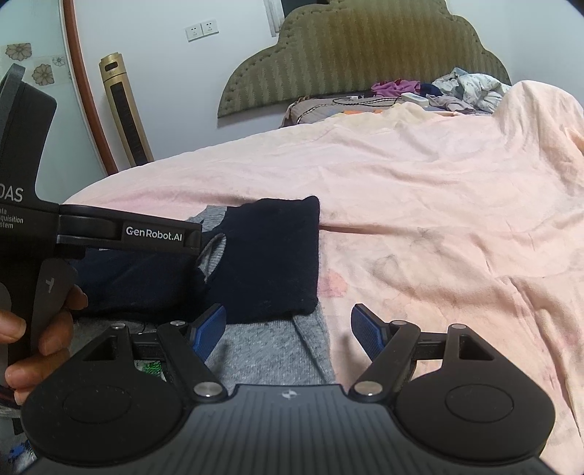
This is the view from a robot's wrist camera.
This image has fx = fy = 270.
What is the distance between the camera and the pink cover seen at (438,182)?
Around 29.8 centimeters
Which is nearest the camera out of the spot at (521,222) and the spot at (70,139)?
The spot at (521,222)
What's the distance to the spot at (141,34) from the camera position?
Around 100.5 centimeters
Estimate the camera's range to the spot at (257,136).
Around 66.4 centimeters
How far off is the spot at (408,85) from whoever took this picture?
Around 113.4 centimeters
Tell me which of the spot at (382,180) and the spot at (354,233) is more distant from the lens.
The spot at (382,180)
